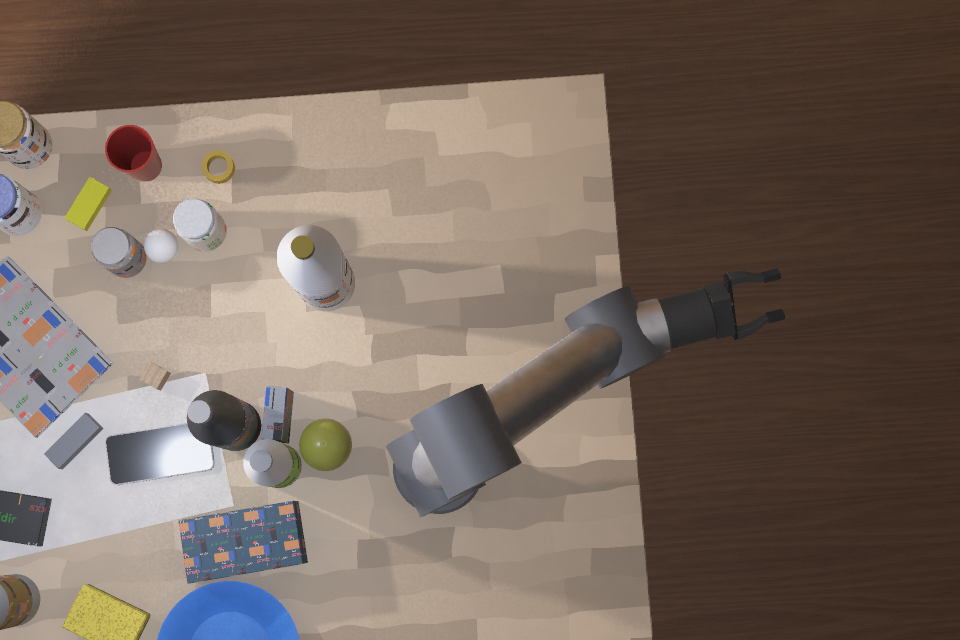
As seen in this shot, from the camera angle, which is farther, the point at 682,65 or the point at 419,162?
the point at 682,65

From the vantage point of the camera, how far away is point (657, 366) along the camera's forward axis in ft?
10.032

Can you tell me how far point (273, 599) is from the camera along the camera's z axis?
7.314 feet

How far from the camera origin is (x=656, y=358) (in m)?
2.099

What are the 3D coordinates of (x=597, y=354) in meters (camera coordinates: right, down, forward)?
(0.158, 0.046, 2.049)

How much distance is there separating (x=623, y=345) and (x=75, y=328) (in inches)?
32.59

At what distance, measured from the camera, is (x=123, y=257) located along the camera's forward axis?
2209 millimetres

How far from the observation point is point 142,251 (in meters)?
2.284

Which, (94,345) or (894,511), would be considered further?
(894,511)

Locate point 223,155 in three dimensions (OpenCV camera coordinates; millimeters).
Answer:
(-390, -250, 2318)

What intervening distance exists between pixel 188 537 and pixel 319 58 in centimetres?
127.5

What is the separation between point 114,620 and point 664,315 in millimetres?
910

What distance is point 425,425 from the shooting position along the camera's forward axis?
1872 millimetres

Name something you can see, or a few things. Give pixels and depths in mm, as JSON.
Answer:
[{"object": "block", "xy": [155, 376], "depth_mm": 2262}, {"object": "box", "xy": [277, 414], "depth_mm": 2201}]

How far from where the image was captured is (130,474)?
226.6 cm

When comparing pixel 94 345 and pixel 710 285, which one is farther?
pixel 94 345

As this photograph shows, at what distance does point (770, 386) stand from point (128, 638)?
1.415m

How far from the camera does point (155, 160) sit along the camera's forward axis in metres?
2.263
